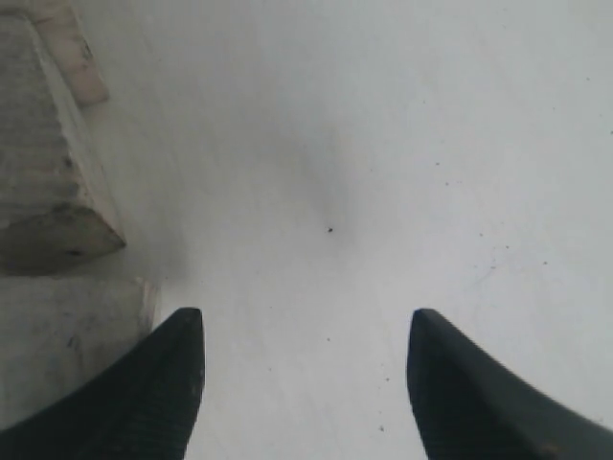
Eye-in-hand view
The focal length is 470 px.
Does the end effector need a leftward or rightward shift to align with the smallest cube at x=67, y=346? left
